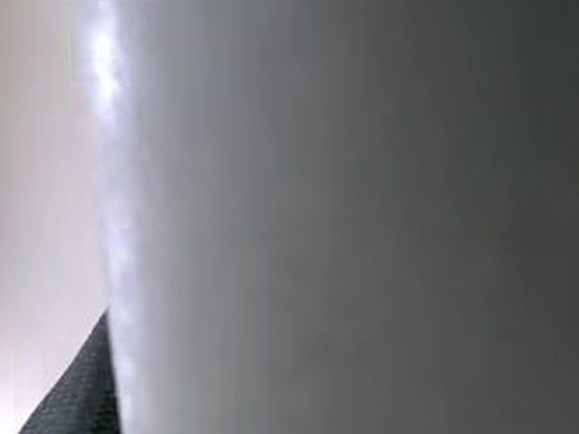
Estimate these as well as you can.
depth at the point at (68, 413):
6.7 centimetres
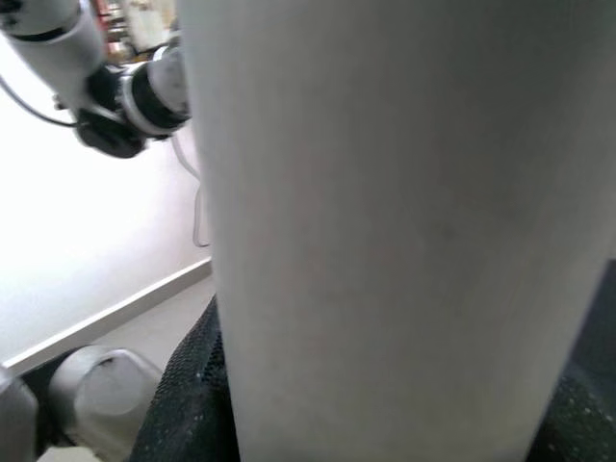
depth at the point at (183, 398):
6.1 centimetres
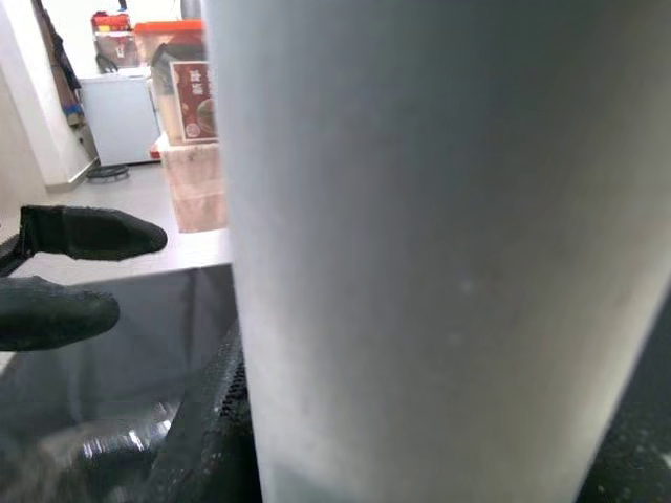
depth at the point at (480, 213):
4.3 centimetres
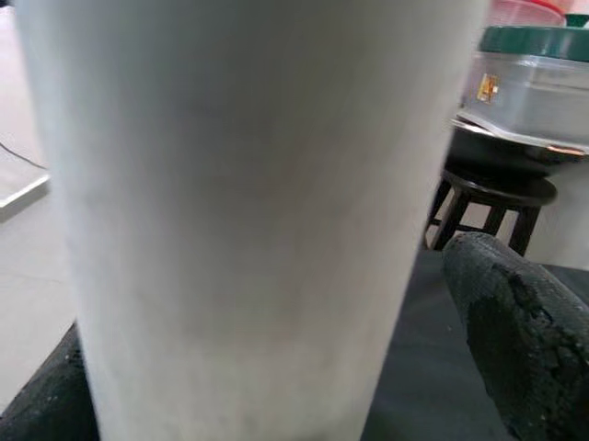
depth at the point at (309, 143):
4.5 centimetres
